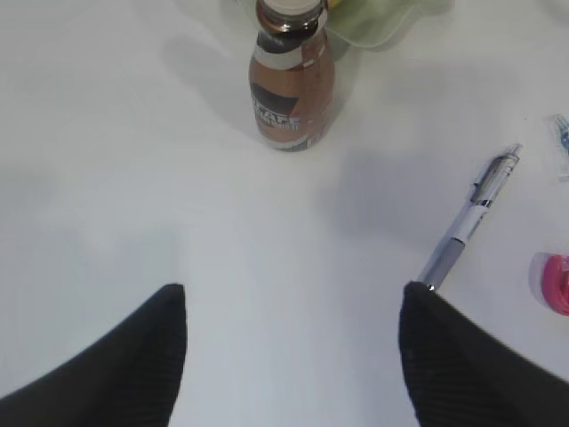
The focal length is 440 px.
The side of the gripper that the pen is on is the right.
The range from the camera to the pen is 13.2 inches.
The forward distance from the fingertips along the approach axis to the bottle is 6.4 inches.
